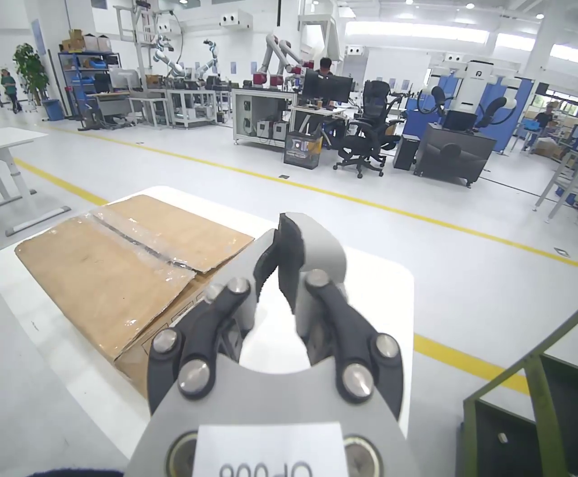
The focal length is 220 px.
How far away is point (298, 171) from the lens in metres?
2.880

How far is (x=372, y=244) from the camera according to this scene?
1707 millimetres

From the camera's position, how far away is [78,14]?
3.416 meters

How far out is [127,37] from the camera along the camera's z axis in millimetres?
4383

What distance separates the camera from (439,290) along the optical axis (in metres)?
1.349

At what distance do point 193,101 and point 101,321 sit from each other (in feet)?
17.820

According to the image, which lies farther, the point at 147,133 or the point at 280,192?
the point at 147,133

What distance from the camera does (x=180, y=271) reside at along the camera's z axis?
0.296 metres

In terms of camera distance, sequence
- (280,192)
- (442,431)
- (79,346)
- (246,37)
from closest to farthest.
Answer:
(79,346), (442,431), (280,192), (246,37)

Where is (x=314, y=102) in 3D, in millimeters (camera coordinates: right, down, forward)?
(546, -1947, 3157)

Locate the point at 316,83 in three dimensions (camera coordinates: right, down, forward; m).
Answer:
(0.546, -2.147, 3.004)

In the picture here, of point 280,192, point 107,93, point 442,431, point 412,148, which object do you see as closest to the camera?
point 442,431

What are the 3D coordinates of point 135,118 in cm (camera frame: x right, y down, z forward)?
(-295.1, -238.5, 435.9)

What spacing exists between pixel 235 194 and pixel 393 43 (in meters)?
5.942

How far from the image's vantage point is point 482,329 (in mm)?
1121

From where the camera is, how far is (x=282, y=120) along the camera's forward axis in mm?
3479

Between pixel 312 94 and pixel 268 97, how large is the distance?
2.714 feet

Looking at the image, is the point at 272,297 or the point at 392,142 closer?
the point at 272,297

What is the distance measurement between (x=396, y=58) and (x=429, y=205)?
3.933 meters

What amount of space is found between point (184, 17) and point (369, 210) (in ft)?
22.753

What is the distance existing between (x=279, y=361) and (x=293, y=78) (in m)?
4.094

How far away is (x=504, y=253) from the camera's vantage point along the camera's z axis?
5.617 feet
